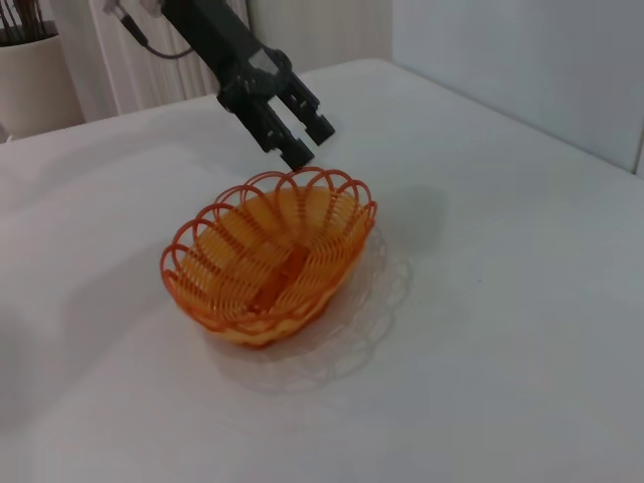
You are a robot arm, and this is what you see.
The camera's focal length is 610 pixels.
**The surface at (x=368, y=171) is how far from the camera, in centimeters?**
58.7

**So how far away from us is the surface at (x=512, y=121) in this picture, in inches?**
25.9

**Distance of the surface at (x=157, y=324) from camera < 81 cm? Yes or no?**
yes

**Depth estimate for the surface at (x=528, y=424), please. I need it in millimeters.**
327

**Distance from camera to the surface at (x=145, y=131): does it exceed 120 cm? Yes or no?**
no

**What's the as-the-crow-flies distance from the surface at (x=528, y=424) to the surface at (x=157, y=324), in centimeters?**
24.6

